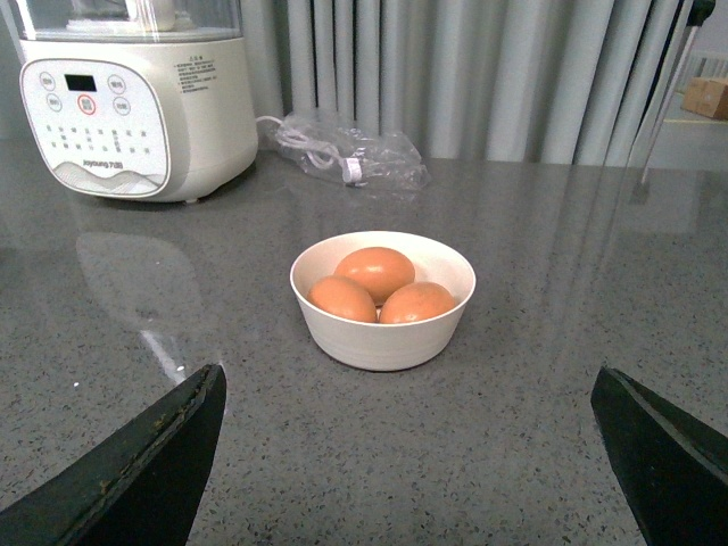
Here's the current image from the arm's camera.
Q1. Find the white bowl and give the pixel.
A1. column 388, row 340

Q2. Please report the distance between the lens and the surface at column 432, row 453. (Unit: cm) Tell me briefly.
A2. The z-distance from the camera to the surface at column 432, row 453 is 22.7 cm.

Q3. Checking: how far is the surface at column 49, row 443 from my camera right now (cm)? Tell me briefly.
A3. The surface at column 49, row 443 is at a depth of 22.9 cm.

